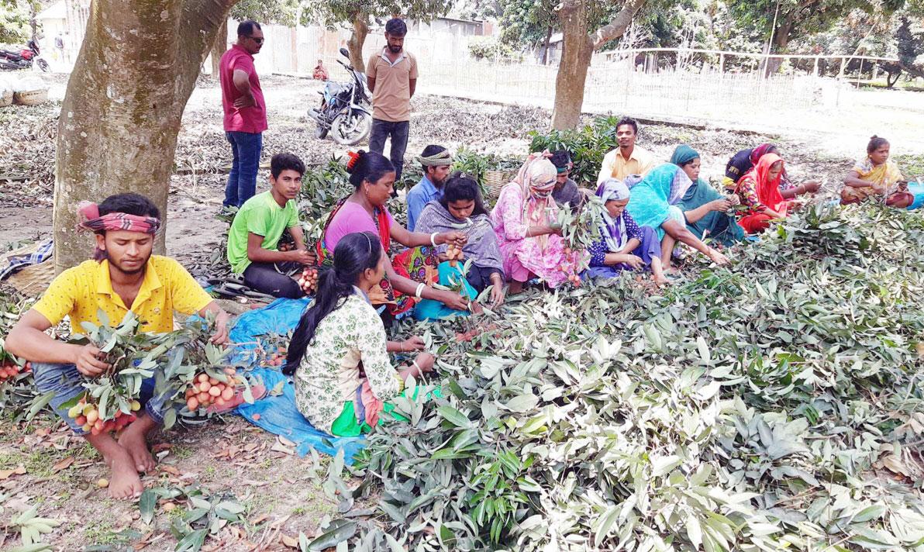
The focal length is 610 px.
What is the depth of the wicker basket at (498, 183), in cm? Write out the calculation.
Edge pixels: (484, 175), (516, 175)
Real span: about 31.1 cm
Span in the image = 516 - 484 = 32 px
Depth = focal length * real span / span in the image = 610 * 31.1 / 32 = 592.8 cm
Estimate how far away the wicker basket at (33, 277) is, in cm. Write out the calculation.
Edge pixels: (10, 285), (53, 259)
Real span: about 28.3 cm
Span in the image = sqrt((53 - 10)^2 + (285 - 259)^2) = 50 px
Depth = focal length * real span / span in the image = 610 * 28.3 / 50 = 345.3 cm
